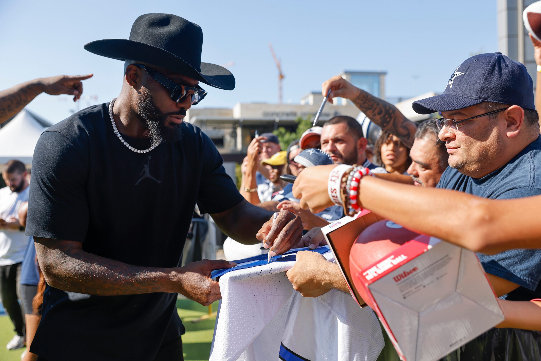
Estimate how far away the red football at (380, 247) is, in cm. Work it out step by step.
Opposite edges: (411, 231), (363, 300)
True size ≈ 31.6 cm
Apparent size = √((411 - 363)² + (300 - 231)²) = 84 px
Focal length ≈ 380 px
Depth = focal length · true size / apparent size = 380 · 31.6 / 84 = 143.0 cm
